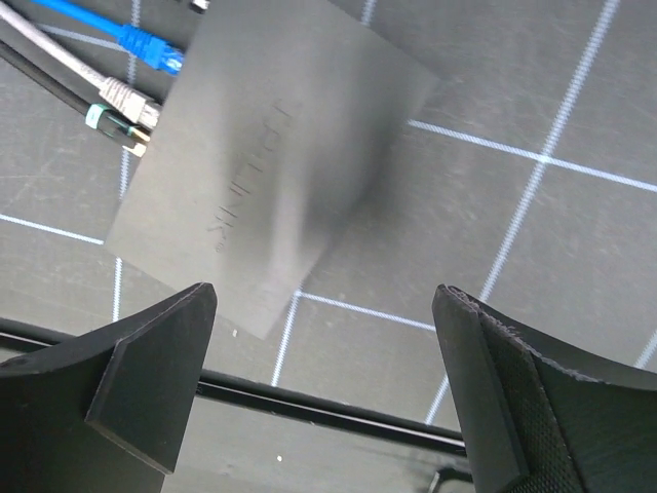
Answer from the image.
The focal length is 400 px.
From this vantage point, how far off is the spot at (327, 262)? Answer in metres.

Looks like 0.230 metres.

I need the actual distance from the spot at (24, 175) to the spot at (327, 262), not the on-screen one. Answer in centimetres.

roughly 17.9 centimetres

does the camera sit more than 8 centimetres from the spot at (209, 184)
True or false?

true

